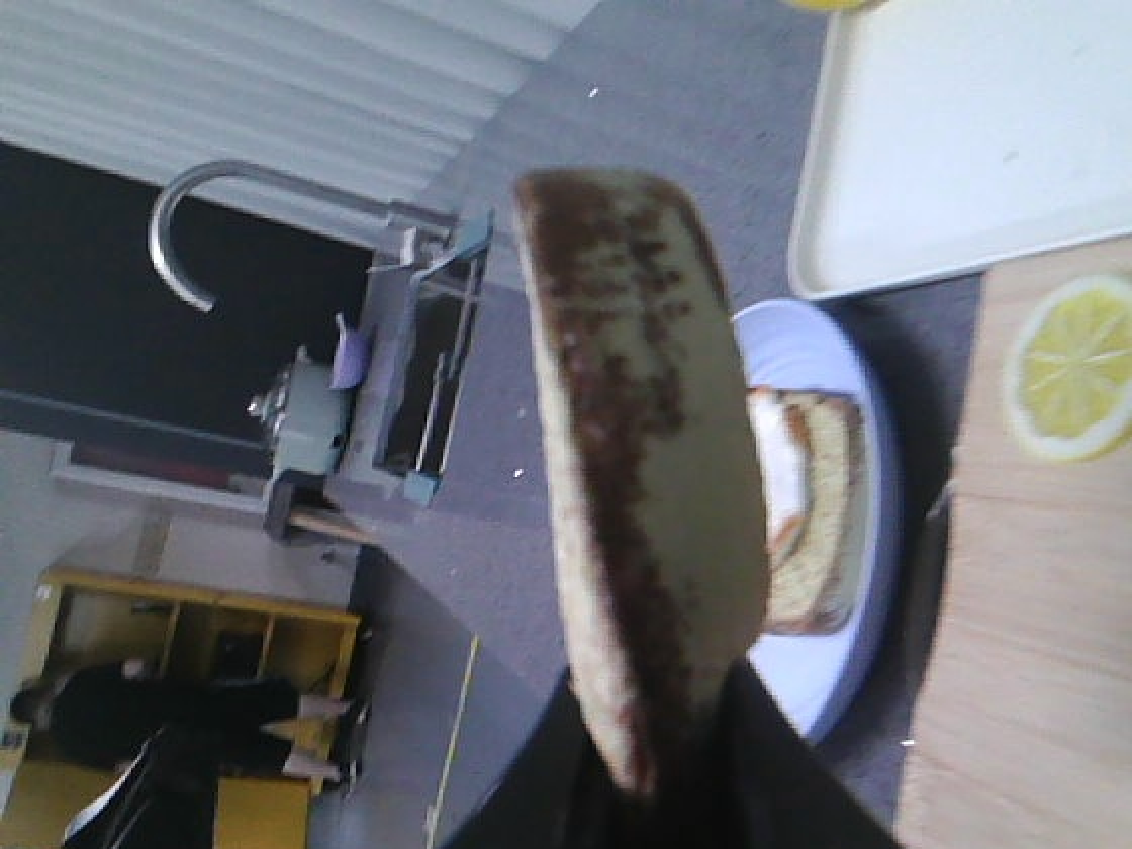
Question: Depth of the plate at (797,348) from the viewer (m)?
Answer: 0.455 meters

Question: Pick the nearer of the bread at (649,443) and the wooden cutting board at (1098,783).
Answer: The bread

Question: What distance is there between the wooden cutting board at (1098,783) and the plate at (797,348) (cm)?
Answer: 23.7 centimeters

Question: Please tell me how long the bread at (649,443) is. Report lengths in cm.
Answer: 5.9 centimeters

